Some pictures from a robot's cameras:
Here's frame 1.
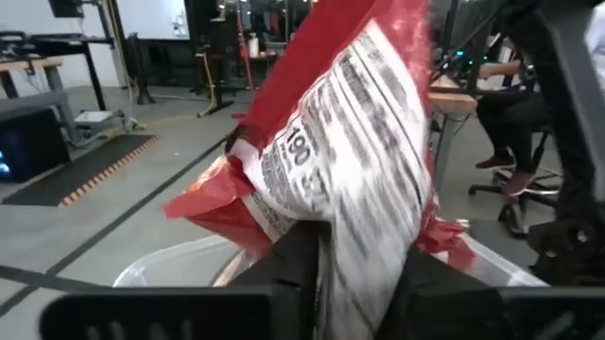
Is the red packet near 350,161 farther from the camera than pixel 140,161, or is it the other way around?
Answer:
pixel 140,161
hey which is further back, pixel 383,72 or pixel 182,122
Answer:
That's pixel 182,122.
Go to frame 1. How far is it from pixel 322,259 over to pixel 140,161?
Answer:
Estimated: 314.5 cm.
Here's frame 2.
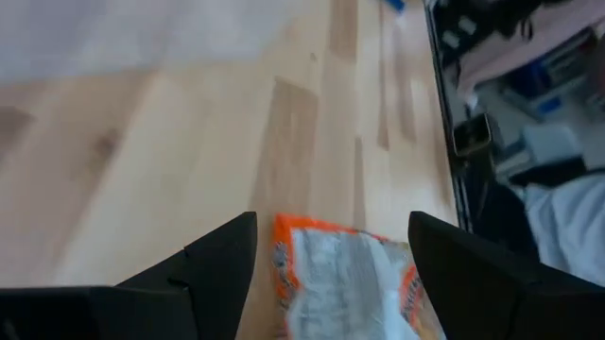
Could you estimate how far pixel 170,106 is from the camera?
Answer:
22.8 cm.
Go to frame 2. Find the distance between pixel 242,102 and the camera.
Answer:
It's 26.8 cm away.
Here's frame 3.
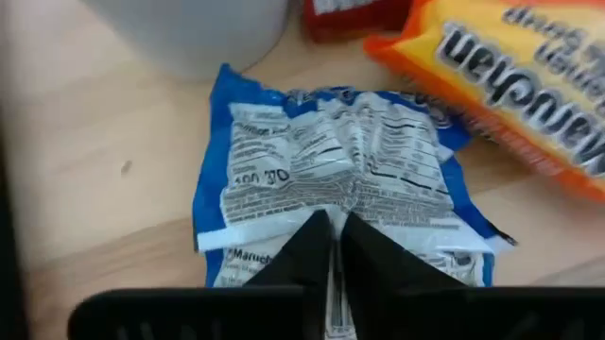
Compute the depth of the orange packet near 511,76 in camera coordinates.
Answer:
11.2 cm or so.
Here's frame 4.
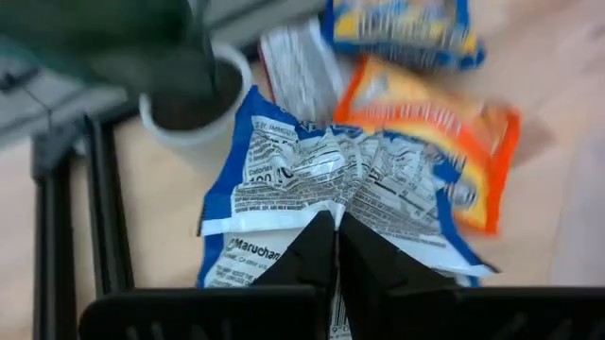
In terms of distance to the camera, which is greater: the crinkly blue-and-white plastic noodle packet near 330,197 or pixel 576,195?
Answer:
The farther one is pixel 576,195.
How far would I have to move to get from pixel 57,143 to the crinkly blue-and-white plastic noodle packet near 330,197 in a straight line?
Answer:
31.2 cm
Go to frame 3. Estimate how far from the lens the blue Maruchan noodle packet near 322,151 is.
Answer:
I'd say 11.4 cm.
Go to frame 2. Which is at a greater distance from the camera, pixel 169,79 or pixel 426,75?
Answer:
Probably pixel 426,75.
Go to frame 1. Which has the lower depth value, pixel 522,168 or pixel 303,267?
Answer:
It looks like pixel 303,267 is nearer.
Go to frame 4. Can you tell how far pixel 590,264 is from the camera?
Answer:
22.5 cm, roughly.
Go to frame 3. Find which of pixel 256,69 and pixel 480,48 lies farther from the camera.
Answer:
That's pixel 256,69.
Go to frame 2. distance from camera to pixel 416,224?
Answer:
Around 10.1 cm.
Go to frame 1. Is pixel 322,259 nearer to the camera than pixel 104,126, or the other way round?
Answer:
Pixel 322,259 is the nearer one.
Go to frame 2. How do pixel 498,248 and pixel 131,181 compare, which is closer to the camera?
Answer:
Pixel 498,248, I think.
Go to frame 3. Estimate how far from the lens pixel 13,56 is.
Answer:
About 16.2 cm from the camera.
